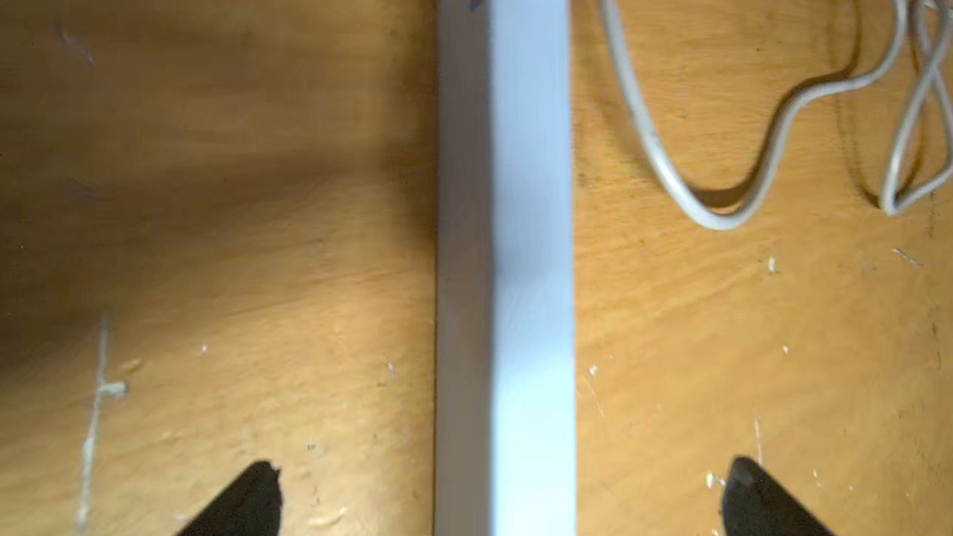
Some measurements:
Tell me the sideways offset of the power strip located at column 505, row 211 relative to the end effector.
Right by 0.4 cm
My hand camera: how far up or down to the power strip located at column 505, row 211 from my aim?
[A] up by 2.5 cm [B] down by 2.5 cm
[A] up by 2.5 cm
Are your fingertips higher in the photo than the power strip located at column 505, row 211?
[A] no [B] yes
[A] no
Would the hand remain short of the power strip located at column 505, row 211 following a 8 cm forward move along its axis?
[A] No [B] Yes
[A] No
